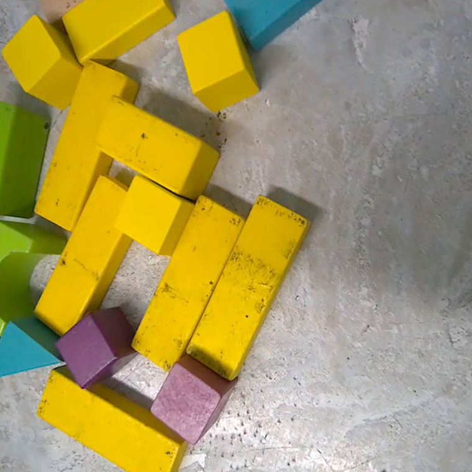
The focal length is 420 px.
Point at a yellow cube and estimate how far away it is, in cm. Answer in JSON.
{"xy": [220, 70], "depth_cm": 21.4}
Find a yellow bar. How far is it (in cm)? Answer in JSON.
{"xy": [260, 258], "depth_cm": 22.1}
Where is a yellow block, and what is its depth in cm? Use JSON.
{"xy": [117, 427], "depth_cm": 24.1}
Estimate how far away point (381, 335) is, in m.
0.223
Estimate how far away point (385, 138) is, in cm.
22.2
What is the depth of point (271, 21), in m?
0.221
